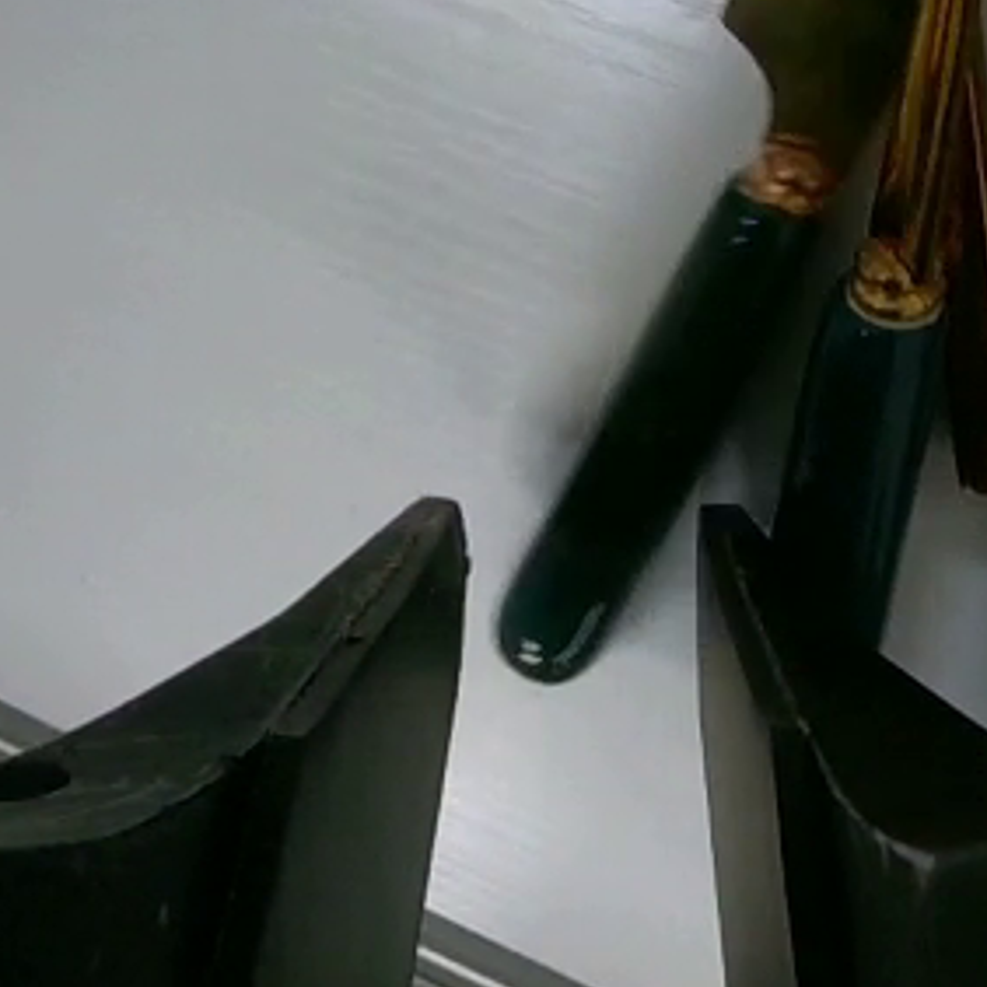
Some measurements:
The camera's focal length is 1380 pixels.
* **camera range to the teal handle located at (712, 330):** 5 inches
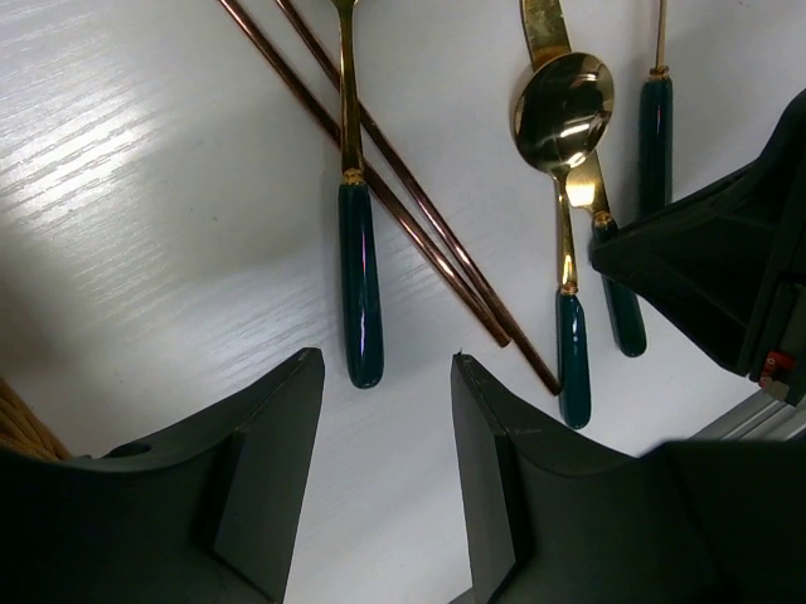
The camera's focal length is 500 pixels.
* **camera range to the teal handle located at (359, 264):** 7 inches
